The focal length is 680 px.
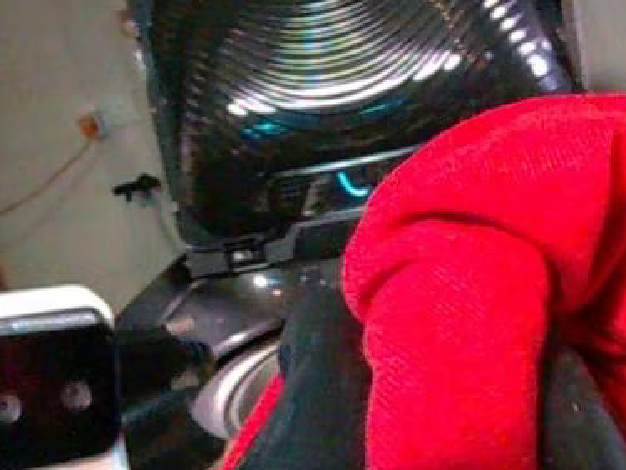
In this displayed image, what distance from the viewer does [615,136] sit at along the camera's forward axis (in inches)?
2.89

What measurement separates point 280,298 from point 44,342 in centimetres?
59.7

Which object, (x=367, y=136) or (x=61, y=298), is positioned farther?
(x=367, y=136)

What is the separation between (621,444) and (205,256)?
0.77 m

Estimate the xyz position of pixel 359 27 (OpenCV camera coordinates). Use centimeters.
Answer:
(4.9, -21.9, 73.0)

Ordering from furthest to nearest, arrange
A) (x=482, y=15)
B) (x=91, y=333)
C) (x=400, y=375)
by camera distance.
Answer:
1. (x=482, y=15)
2. (x=91, y=333)
3. (x=400, y=375)

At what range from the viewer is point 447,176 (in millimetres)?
72

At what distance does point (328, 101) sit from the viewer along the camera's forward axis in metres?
0.75

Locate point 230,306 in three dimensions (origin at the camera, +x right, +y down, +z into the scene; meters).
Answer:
(-0.094, 0.083, 0.777)

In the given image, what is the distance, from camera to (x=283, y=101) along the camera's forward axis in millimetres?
761

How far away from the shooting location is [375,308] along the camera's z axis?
69mm

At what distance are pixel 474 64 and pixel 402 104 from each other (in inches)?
3.35

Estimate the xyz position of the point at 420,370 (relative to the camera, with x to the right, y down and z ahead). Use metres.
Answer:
(0.010, 0.012, 0.060)

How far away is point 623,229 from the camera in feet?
0.26

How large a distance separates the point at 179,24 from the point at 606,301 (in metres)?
0.77

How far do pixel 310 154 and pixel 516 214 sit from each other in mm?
698

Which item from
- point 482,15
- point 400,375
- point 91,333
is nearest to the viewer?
point 400,375

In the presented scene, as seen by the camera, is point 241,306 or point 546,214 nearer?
point 546,214

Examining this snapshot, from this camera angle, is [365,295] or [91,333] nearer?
[365,295]

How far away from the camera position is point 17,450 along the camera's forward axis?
0.17 meters

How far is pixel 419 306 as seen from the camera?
64 mm

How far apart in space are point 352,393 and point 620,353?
0.134 ft

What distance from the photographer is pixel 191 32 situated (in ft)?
2.57
